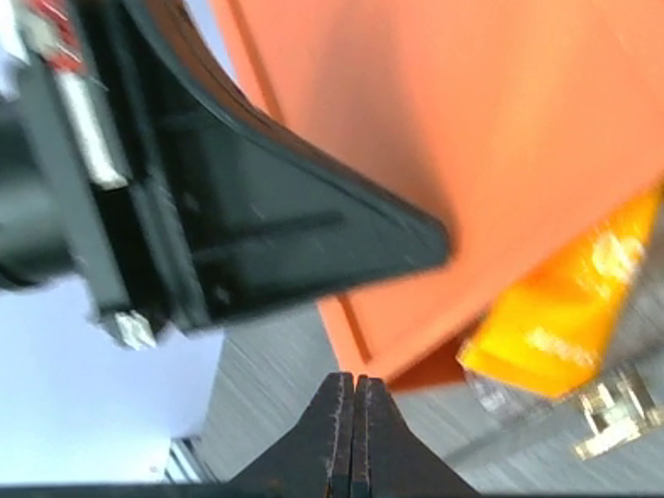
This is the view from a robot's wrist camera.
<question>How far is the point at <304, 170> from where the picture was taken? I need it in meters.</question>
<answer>0.200 meters</answer>
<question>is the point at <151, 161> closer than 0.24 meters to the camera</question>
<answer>yes</answer>
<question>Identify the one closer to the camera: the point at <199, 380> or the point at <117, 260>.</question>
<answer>the point at <117, 260></answer>
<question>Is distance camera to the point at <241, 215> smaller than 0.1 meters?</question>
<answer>no</answer>
